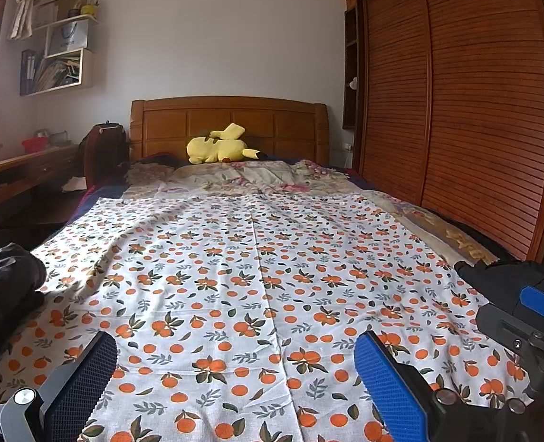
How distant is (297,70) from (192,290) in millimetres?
2079

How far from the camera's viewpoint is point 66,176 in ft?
5.310

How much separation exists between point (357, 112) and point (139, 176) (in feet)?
4.788

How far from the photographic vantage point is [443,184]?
1.143 m

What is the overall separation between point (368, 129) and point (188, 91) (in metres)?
1.313

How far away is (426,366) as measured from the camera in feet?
1.130

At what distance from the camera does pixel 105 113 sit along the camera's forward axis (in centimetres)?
188.7

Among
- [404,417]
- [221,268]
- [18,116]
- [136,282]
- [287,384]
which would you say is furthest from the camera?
[18,116]

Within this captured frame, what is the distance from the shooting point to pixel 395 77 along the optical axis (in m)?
1.444

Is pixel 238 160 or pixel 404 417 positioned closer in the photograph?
pixel 404 417

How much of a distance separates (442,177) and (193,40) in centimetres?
191.7

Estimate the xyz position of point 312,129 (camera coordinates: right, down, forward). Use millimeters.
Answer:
(325, -709, 2178)

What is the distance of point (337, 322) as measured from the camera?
18.38 inches

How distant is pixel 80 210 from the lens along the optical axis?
1.084 meters

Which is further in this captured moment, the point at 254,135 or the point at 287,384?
the point at 254,135

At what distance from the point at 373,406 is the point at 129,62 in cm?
241.8

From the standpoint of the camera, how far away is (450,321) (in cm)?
46.0

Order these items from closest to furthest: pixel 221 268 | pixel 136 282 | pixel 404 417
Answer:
pixel 404 417 → pixel 136 282 → pixel 221 268

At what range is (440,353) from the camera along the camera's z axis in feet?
1.188

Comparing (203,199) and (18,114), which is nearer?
(203,199)

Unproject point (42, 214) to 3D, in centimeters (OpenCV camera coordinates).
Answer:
(-119.7, -7.2, 119.5)

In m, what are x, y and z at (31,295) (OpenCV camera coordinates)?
(-0.451, 0.130, 0.400)

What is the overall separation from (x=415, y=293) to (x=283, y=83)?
197.2 cm
